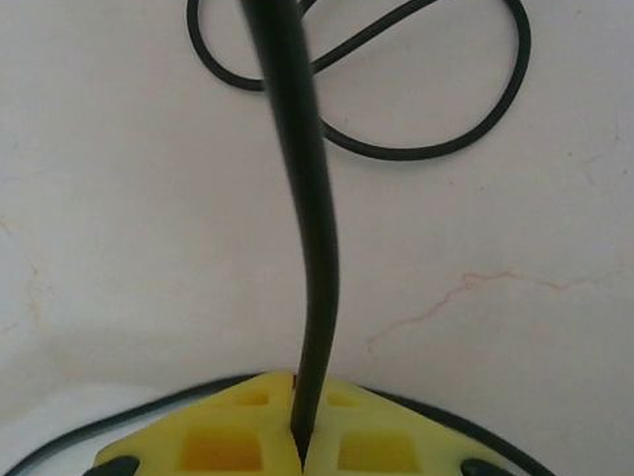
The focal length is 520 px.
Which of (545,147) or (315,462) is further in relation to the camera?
(545,147)

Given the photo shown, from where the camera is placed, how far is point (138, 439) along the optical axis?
6.9cm

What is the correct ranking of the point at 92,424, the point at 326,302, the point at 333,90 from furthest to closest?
the point at 333,90 → the point at 92,424 → the point at 326,302

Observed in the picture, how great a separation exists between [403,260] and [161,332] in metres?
0.061

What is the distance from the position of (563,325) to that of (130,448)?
0.099 meters

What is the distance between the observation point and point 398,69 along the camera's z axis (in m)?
0.143

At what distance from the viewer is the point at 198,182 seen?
0.439ft

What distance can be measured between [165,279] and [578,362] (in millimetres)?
98

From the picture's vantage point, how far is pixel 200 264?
0.420 feet

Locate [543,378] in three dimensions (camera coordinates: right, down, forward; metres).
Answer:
(0.051, 0.031, 0.120)

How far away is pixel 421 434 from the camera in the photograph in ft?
0.238

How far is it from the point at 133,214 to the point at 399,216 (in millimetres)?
68

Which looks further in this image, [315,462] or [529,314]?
[529,314]

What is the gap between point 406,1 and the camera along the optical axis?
0.149 m

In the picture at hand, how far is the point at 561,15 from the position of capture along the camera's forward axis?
14.7 cm

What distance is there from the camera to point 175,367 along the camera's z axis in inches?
4.78

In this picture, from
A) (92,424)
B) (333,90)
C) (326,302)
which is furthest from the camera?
(333,90)

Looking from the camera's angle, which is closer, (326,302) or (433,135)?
(326,302)

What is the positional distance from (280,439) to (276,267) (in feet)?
0.200

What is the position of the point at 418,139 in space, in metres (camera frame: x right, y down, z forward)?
(0.026, -0.026, 0.137)

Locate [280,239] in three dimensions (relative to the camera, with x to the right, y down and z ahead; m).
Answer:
(-0.009, 0.000, 0.130)

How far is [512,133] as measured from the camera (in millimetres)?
137

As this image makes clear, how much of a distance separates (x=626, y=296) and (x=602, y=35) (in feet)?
0.240
